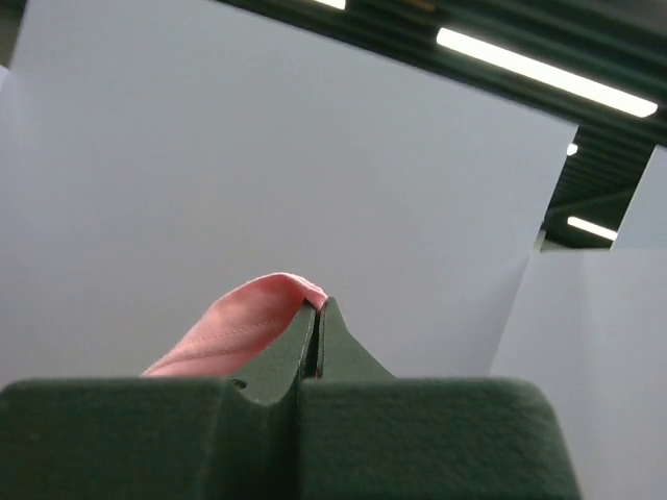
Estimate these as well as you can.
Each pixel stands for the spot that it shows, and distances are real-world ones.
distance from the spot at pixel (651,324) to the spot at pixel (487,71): 86.0 in.
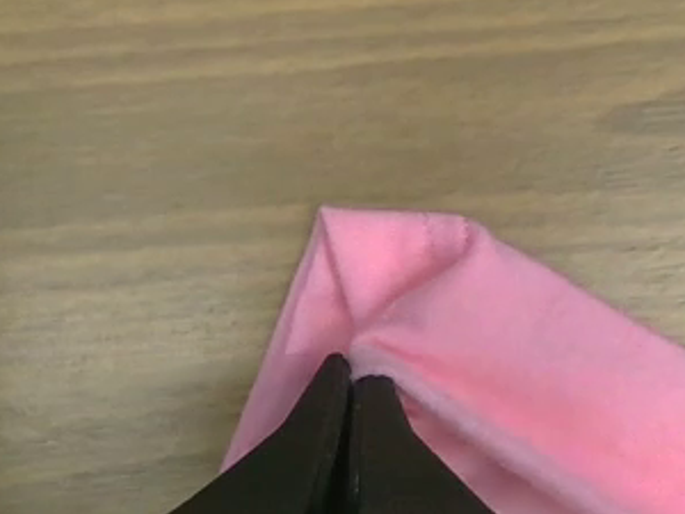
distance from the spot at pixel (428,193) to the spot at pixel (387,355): 1.2 in.
